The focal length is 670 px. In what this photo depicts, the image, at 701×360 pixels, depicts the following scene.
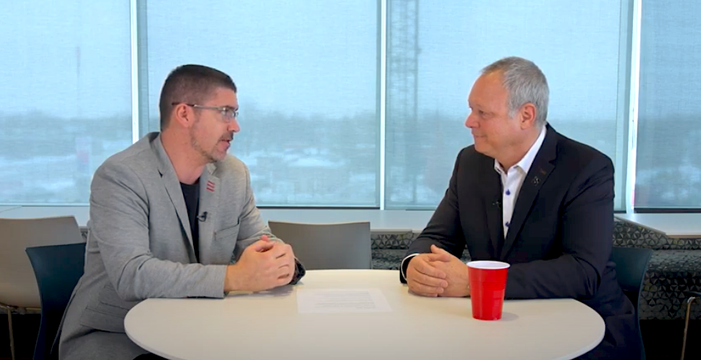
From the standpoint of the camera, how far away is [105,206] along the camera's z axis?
187 centimetres

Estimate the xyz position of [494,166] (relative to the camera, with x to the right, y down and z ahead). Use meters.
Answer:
(0.46, -0.04, 2.16)

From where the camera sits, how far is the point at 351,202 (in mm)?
5090

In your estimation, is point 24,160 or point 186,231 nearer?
point 186,231

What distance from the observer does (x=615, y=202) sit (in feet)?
16.5

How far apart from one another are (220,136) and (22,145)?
3.55 m

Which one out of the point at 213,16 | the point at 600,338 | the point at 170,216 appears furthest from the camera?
the point at 213,16

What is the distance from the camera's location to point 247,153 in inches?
198

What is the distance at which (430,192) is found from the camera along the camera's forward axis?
199 inches

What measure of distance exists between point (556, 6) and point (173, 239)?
3886 mm

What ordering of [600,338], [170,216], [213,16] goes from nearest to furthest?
1. [600,338]
2. [170,216]
3. [213,16]

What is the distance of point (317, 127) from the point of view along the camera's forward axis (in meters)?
5.00

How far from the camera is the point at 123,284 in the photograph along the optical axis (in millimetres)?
1763

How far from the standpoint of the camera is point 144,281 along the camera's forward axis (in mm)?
1738

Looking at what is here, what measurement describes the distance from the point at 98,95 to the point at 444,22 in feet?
8.57

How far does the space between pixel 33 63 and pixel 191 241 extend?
11.9ft

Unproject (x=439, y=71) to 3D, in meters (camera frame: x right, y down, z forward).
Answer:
(0.66, -0.80, 4.95)

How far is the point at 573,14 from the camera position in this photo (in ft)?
16.2

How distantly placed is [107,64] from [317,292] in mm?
3711

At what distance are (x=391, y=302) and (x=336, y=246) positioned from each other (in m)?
1.39

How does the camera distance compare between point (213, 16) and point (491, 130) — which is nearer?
point (491, 130)

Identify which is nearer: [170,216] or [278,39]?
[170,216]

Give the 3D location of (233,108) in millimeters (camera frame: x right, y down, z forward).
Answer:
(-369, -224, 2107)
